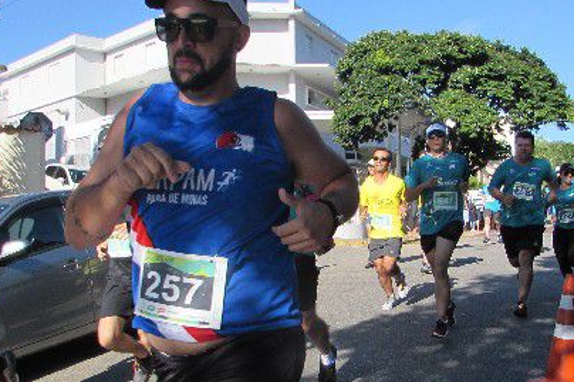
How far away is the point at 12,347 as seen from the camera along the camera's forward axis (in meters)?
6.13

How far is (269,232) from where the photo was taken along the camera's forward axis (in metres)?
2.25

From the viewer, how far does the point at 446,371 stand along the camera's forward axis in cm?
555

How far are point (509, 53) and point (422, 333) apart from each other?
31896 millimetres

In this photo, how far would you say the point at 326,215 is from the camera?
220 centimetres

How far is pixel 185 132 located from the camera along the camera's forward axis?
2.31 metres

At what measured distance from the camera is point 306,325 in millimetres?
5257

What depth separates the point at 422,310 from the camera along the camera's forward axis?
847 cm

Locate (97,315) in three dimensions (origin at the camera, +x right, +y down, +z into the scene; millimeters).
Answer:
(-1853, 1225, 7100)

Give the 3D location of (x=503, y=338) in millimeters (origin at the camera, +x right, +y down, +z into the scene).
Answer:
(2015, 1372, 6611)

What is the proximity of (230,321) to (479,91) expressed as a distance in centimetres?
3374

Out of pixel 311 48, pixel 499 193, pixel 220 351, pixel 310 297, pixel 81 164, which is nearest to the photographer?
pixel 220 351

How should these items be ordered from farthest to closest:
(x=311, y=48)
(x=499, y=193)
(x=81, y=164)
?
(x=311, y=48) > (x=81, y=164) > (x=499, y=193)

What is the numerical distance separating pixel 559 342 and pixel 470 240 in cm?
1734

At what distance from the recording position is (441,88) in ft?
114

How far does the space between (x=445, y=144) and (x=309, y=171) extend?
19.2ft

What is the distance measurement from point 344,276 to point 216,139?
1030 centimetres

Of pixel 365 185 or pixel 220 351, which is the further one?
pixel 365 185

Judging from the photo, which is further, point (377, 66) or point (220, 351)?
point (377, 66)

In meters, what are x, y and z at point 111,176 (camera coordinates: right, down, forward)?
(-0.52, -0.04, 2.19)

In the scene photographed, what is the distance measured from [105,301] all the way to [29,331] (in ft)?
3.86

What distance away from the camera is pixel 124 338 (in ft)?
18.3

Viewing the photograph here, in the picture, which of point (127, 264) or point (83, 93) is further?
point (83, 93)
